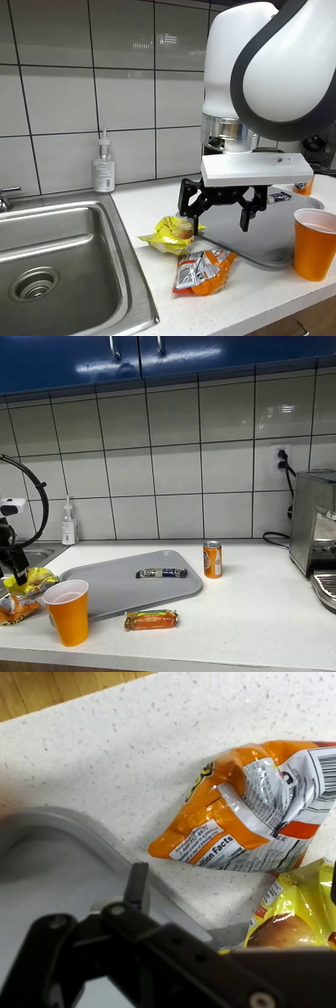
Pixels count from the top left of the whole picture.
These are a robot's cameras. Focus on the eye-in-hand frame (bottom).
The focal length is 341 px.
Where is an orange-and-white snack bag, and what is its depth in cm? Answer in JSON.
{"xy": [248, 807], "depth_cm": 21.2}
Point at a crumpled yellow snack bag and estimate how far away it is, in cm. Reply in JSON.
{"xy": [313, 905], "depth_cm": 24.7}
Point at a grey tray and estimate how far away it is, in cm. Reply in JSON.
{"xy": [52, 867], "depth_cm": 27.6}
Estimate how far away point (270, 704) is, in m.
0.22
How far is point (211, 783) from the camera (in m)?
0.23
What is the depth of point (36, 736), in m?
0.23
